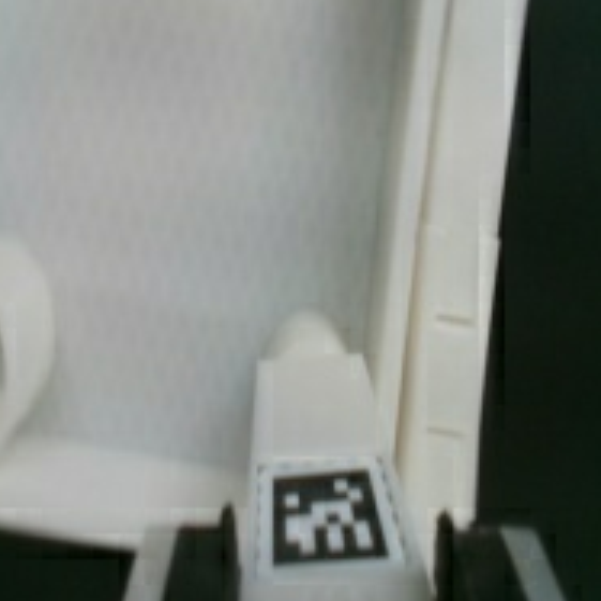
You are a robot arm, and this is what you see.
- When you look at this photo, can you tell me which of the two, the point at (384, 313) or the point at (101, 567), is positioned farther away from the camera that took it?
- the point at (101, 567)
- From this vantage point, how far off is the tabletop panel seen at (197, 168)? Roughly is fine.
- 17 centimetres
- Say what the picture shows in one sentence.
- A close, slightly blurry view shows a white part with a black-and-white square marker between two dark gripper fingers, over a pale grey panel with white edges and a dark background.
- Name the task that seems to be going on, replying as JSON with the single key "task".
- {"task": "assembling white parts"}
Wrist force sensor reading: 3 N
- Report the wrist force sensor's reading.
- 3 N
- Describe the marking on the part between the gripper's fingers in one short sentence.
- It has a square black-and-white fiducial marker made of blocky shapes.
